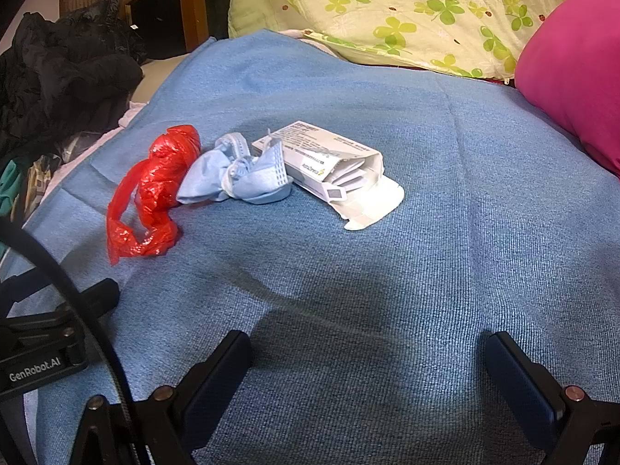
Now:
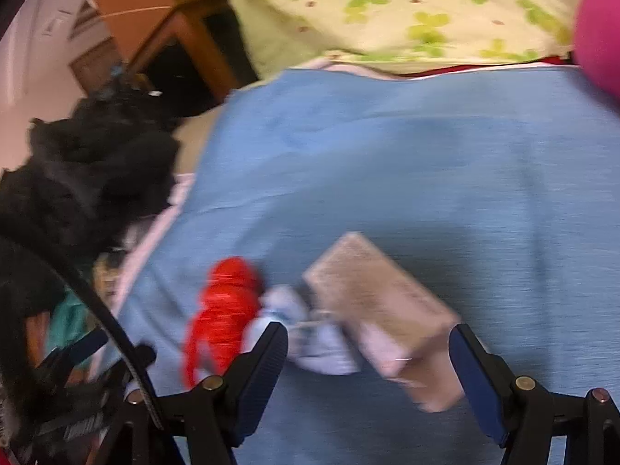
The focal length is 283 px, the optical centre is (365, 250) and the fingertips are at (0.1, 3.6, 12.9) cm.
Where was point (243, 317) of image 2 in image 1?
[184, 161]
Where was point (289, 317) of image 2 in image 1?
[229, 154]
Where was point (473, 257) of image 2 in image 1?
[396, 150]
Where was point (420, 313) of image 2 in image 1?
[352, 149]
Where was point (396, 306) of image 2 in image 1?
[331, 146]
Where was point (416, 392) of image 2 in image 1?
[344, 209]
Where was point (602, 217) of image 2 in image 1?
[507, 151]
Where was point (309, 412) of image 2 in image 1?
[233, 235]
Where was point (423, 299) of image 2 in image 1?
[357, 145]
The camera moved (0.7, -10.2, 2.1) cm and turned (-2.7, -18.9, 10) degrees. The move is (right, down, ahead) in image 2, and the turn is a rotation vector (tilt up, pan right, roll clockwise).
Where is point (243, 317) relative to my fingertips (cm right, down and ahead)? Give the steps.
Match in image 1: (184, 161)
Lens distortion: too large to triangulate
Estimated depth ~ 18.1 cm
Right of the camera ~ -8.5 cm
Down from the camera ~ 4.7 cm
From the fingertips = (right, down, depth) - fingertips = (-8.5, 4.7, 18.1) - (0.1, 3.6, 12.9) = (-8.6, 1.1, 5.2) cm
Between the fingers? no
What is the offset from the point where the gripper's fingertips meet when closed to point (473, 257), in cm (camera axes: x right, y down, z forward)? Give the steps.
Match in image 1: (396, 150)
Lens distortion: small
Corrected for the turn = (396, 150) rotated by (2.7, 18.9, -10) degrees = (477, 112)
Parallax in y = 112 - 257 = -145 px
Pixels from centre = 112 - 250 = -138 px
Depth = (focal length * move down - pixels from centre * move ahead) / parallax = (283 * (-10.2) - (-138) * 2.1) / (-145) = (-2886.6 - (-289.8)) / (-145) = -2596.8 / (-145) = 17.9 cm
Right of the camera ~ 7.2 cm
Down from the camera ~ 0.4 cm
From the fingertips = (right, down, depth) - fingertips = (7.2, 0.4, 17.9) - (0.1, 3.6, 12.9) = (7.1, -3.2, 5.0) cm
Between the fingers? no
